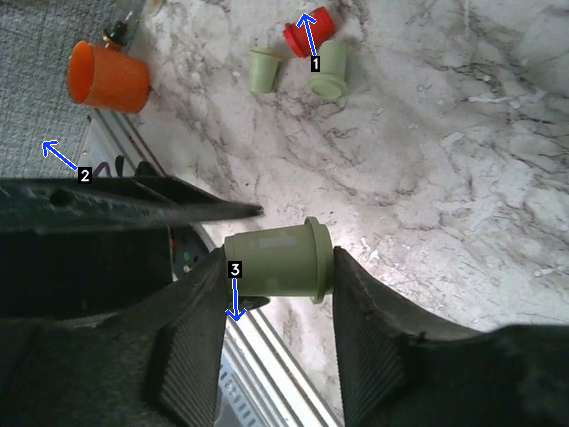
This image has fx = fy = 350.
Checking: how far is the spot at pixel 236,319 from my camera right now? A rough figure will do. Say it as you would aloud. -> seventeen inches
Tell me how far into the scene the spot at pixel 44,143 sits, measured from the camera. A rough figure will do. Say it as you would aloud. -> twenty-five inches
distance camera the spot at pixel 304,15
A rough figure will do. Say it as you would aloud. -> fourteen inches
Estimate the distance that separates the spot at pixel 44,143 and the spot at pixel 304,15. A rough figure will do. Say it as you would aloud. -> twenty-one inches
